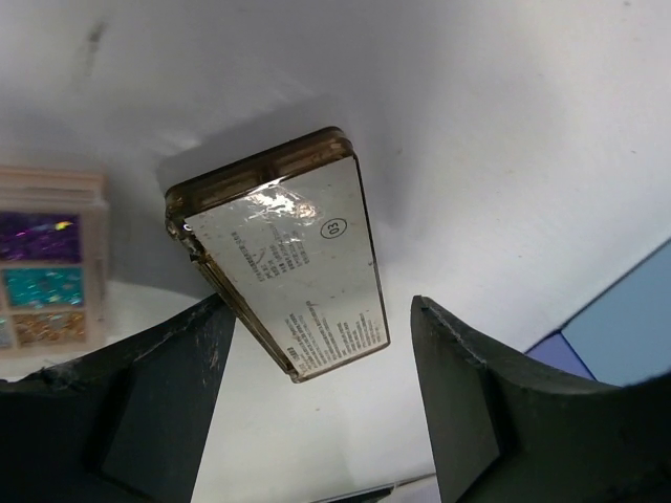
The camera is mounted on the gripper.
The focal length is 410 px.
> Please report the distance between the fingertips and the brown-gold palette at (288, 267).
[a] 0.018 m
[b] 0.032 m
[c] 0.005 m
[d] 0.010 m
b
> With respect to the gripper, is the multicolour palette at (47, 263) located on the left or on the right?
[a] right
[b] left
b
